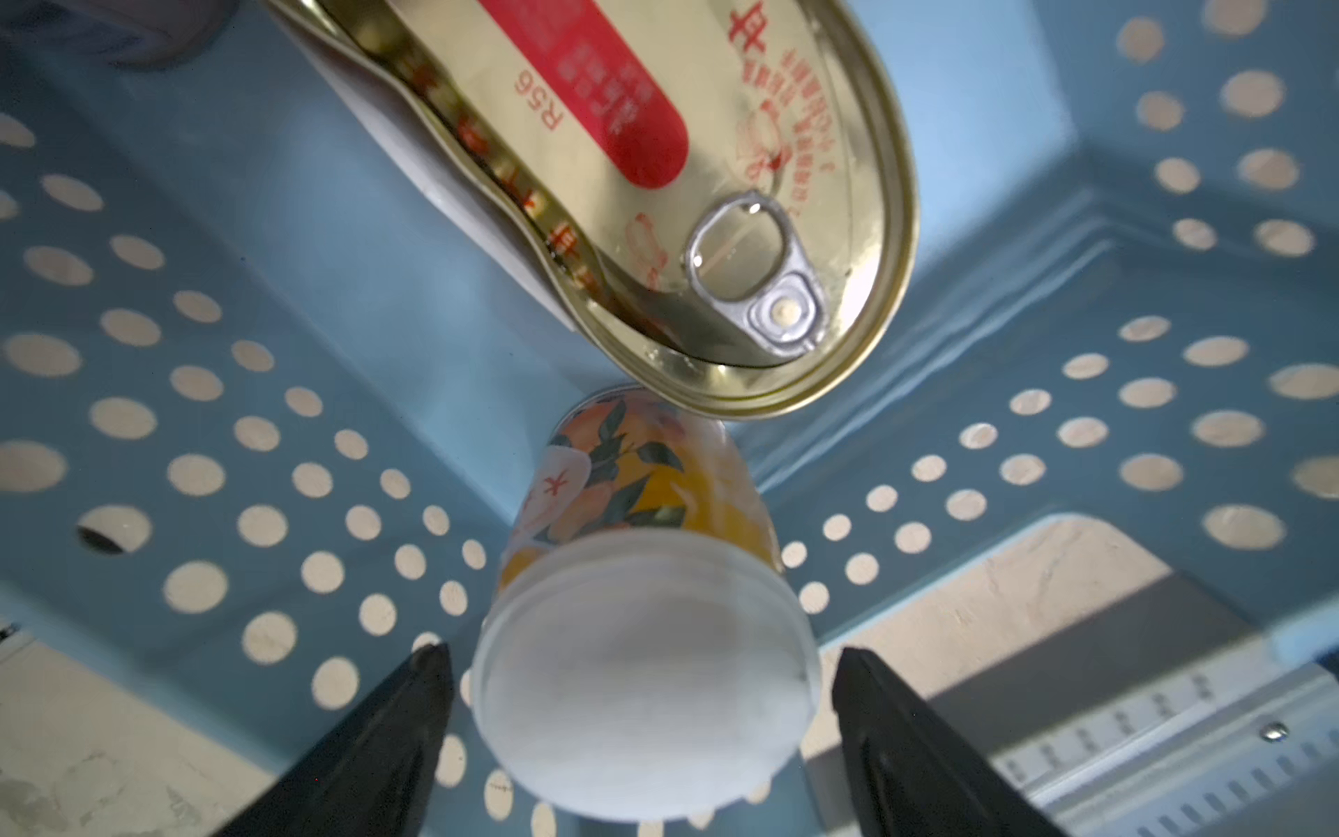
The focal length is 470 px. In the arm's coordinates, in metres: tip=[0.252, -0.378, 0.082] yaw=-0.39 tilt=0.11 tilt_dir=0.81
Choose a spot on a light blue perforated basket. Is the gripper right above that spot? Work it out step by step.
Light blue perforated basket: at (217, 405)
Spot straight below the gripper: (649, 671)
Error right in the picture ≈ -0.087 m
Error up in the picture ≈ 0.048 m
Picture right, in the arm's axes = (cos(yaw), sin(yaw)) = (cos(-0.39), sin(-0.39)) = (0.925, -0.380)
Picture up, in the arm's axes = (-sin(yaw), cos(yaw)) = (0.380, 0.925)
Move = error right × picture right + error up × picture up = -0.087 × (0.925, -0.380) + 0.048 × (0.380, 0.925) = (-0.062, 0.077) m
Target = tip + move = (0.252, -0.378) + (-0.062, 0.077) = (0.190, -0.301) m
Distance to move = √((-0.062)² + 0.077²) = 0.099 m
Lined up (within 0.02 m)? 0.099 ≥ 0.02, so no
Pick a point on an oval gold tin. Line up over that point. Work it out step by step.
Oval gold tin: at (689, 182)
Spot straight below the gripper: (649, 671)
Error right in the picture ≈ 0.008 m
Error up in the picture ≈ 0.086 m
Picture right, in the arm's axes = (cos(yaw), sin(yaw)) = (cos(-0.39), sin(-0.39)) = (0.925, -0.380)
Picture up, in the arm's axes = (-sin(yaw), cos(yaw)) = (0.380, 0.925)
Move = error right × picture right + error up × picture up = 0.008 × (0.925, -0.380) + 0.086 × (0.380, 0.925) = (0.040, 0.077) m
Target = tip + move = (0.252, -0.378) + (0.040, 0.077) = (0.292, -0.301) m
Distance to move = √(0.040² + 0.077²) = 0.087 m
Lined up before the move (within 0.02 m)? 0.087 ≥ 0.02, so no
